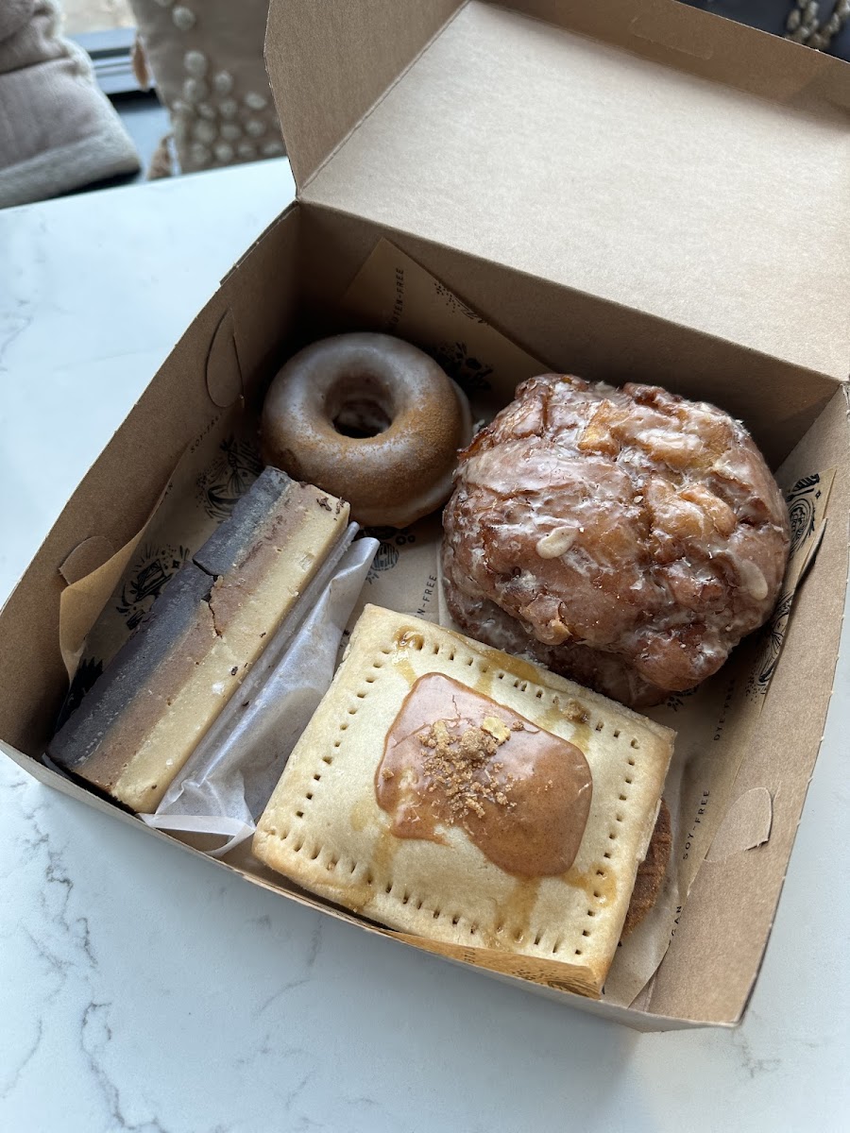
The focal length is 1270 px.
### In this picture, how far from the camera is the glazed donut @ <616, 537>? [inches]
I'd say 15.9 in.

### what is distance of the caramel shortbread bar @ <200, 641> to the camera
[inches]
The camera is 16.8 in from the caramel shortbread bar @ <200, 641>.

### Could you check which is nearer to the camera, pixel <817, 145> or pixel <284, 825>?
Looks like pixel <284, 825>.

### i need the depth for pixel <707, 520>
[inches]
Looks like 16.1 in.

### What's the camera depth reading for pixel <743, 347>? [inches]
Maybe 16.9 in.

